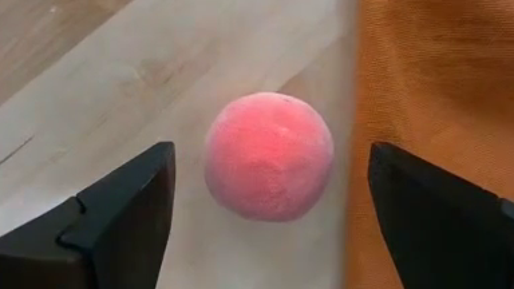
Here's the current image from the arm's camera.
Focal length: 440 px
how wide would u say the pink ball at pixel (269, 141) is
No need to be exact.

about 3 centimetres

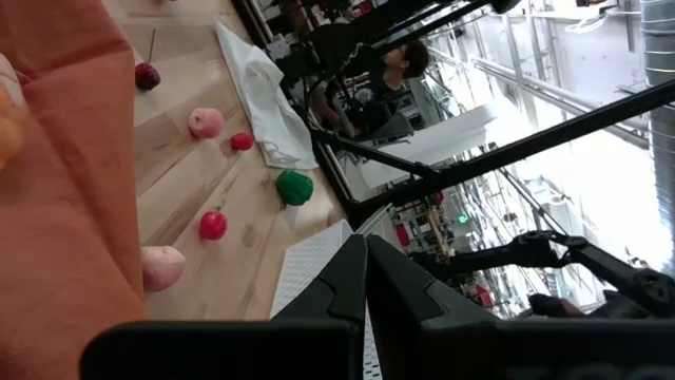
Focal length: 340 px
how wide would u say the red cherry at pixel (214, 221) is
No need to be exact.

about 2 centimetres

